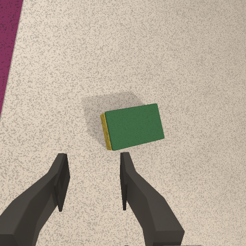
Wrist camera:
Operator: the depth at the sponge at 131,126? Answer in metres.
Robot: 0.275 metres
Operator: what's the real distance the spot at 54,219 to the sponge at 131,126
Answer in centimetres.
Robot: 18.1 centimetres
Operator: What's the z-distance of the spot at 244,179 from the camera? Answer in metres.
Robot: 0.400 metres
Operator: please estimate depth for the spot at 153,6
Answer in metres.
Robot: 0.360 metres
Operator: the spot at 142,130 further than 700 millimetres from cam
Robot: no
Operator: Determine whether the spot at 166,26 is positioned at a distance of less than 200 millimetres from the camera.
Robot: no
